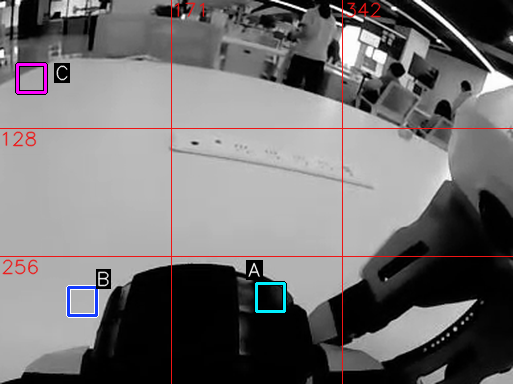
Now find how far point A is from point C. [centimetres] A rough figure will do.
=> 71 centimeters
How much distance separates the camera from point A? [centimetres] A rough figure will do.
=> 9 centimeters
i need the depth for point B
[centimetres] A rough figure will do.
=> 14 centimeters
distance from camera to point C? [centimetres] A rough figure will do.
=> 46 centimeters
